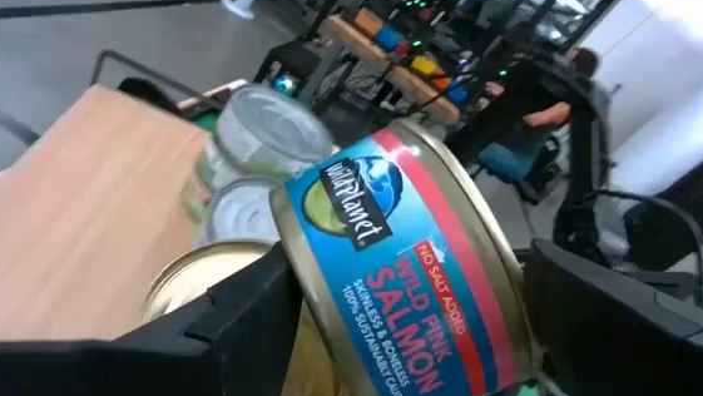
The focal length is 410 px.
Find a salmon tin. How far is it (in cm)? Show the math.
Position in the image: (397, 262)
Endpoints: (317, 316), (501, 231)
Size in the image = sqrt((501 - 317)^2 + (316 - 231)^2) = 203 px
Actual size: about 4.5 cm
Distance from the camera = focal length * actual size / size in the image = 410 * 4.5 / 203 = 9.1 cm
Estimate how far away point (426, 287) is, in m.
0.088
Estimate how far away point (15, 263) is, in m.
0.265
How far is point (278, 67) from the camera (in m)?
2.046
